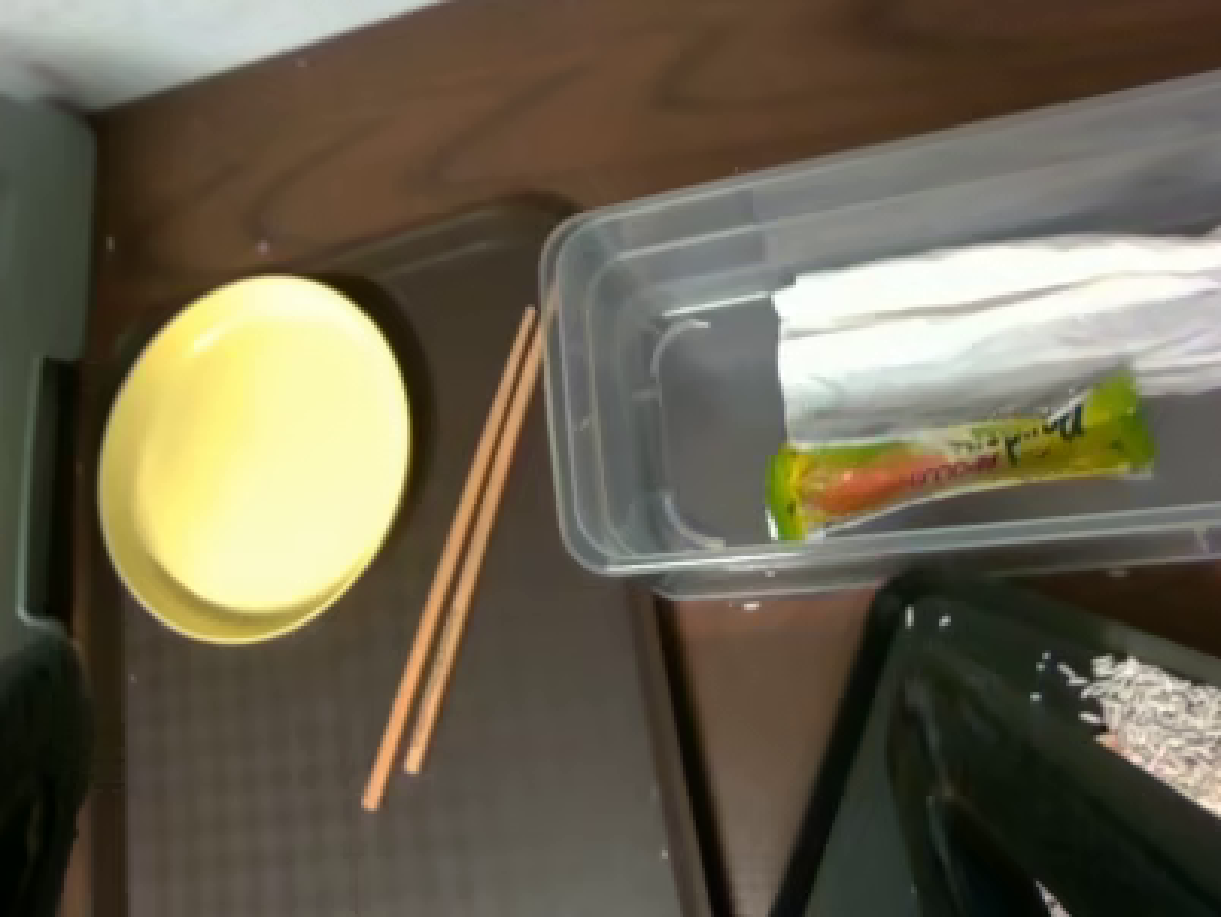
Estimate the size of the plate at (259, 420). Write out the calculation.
True span ≈ 18.6 cm
Opposite edges: (253, 280), (253, 639)
Apparent span = 639 - 280 = 359 px
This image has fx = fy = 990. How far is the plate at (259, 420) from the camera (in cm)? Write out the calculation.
Depth = focal length · true span / apparent span = 990 · 18.6 / 359 = 51.3 cm
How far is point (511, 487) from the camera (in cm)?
45.5
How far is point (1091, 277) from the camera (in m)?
0.360
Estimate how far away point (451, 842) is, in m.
0.423
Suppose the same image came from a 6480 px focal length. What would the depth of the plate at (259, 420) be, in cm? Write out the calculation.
Depth = focal length · true span / apparent span = 6480 · 18.6 / 359 = 335.7 cm
